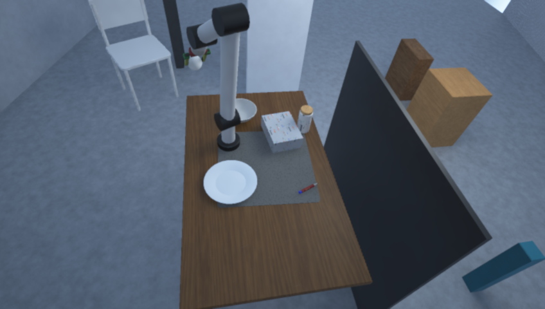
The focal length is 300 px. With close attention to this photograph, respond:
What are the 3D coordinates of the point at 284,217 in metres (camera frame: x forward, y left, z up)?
(1.178, -0.047, -0.249)

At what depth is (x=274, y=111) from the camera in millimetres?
1583

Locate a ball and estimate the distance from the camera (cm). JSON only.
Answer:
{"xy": [195, 63], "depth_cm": 133.1}

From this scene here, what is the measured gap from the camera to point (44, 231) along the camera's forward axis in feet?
6.413

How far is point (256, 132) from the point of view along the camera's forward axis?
4.825 feet

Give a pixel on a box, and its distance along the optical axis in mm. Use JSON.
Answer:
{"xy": [281, 132], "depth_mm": 1390}

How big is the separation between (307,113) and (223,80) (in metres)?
0.468

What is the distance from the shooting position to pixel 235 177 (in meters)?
1.279

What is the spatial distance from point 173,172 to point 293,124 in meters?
1.298

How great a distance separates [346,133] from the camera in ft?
5.751

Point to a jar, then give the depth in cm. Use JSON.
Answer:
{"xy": [304, 118], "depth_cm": 140.9}

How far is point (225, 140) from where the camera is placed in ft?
4.422

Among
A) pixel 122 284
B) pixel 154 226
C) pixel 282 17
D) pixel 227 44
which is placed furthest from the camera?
pixel 282 17

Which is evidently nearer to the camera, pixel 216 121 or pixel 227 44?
pixel 227 44

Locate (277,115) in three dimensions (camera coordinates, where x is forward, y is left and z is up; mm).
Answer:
(1464, -27, 192)

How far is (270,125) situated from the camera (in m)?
1.415

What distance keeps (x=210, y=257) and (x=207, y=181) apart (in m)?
0.323

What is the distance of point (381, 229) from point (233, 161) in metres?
0.782

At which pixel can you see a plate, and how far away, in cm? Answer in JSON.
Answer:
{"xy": [230, 181], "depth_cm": 126.2}

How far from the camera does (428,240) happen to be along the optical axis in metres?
1.092
